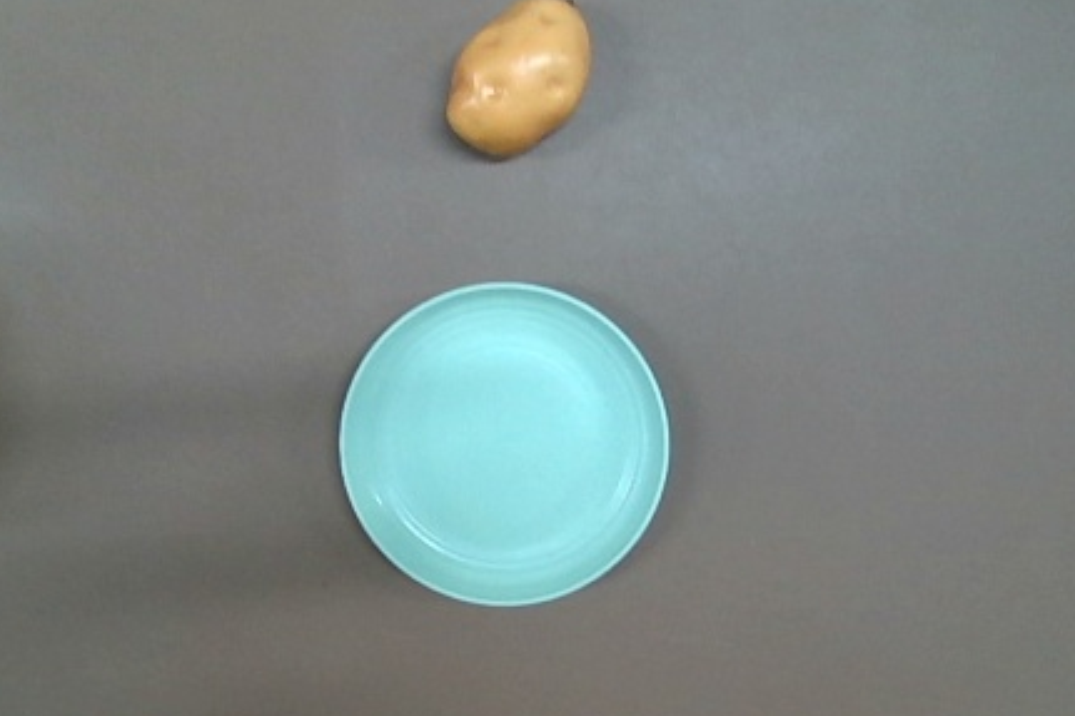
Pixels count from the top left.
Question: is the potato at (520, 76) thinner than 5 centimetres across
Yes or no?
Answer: No.

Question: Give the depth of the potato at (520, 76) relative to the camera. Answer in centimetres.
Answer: 51.6 centimetres.

